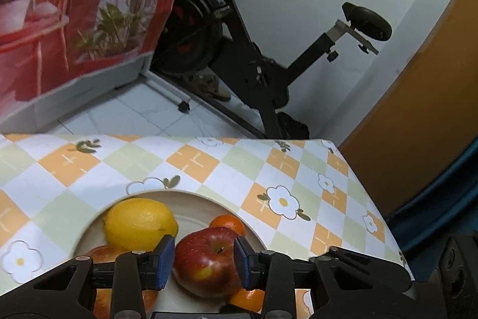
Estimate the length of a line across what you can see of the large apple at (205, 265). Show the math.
Actual span ≈ 5.6 cm
Edge pixels: (203, 229), (208, 297)
Span in the image = √((208 - 203)² + (297 - 229)²) = 68 px
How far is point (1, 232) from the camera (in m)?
0.189
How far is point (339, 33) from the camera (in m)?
0.754
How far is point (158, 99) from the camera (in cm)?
119.8
